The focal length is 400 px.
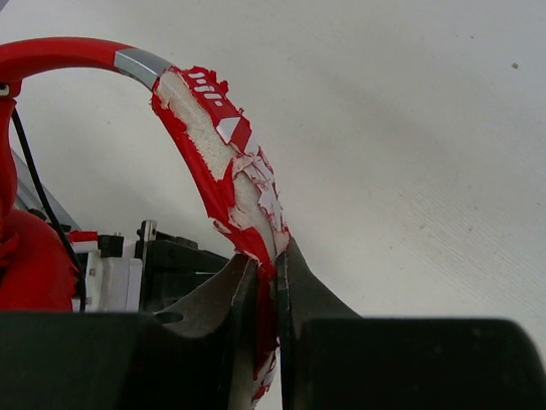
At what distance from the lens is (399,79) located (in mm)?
442

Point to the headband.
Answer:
(209, 145)

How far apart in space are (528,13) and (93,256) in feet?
1.60

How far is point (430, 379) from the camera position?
0.03 m

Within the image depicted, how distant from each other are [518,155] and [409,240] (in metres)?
0.14

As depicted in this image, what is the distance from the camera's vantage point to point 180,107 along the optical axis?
0.11 meters

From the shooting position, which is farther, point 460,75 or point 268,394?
point 460,75

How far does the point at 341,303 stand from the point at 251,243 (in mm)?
38

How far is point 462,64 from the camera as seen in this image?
422 millimetres

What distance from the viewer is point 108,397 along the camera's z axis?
31 mm

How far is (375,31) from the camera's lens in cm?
46.0

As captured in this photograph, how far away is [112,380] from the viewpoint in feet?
0.10

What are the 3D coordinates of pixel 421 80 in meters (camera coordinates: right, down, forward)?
(0.168, -0.141, 0.434)

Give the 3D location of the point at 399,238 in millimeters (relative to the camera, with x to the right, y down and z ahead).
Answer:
(136, 35, 417)

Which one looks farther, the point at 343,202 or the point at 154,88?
the point at 343,202

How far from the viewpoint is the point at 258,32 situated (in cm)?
51.0

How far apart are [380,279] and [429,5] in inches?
12.55

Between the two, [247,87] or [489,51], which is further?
[247,87]
